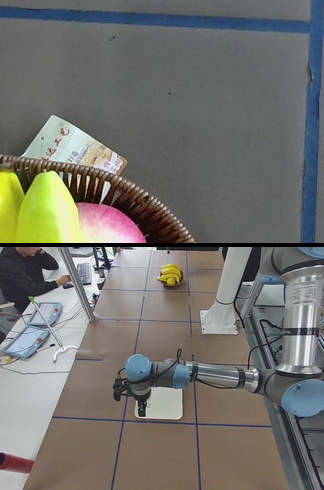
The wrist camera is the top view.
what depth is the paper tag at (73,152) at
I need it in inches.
That's 13.6 inches.
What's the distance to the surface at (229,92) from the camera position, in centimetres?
The depth is 36.1 centimetres.
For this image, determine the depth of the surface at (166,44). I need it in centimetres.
Looks like 36.7 centimetres.
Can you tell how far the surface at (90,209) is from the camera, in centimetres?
28.5 centimetres or so.
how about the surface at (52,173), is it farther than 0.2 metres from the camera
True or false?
true
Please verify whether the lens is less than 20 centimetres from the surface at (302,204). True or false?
false
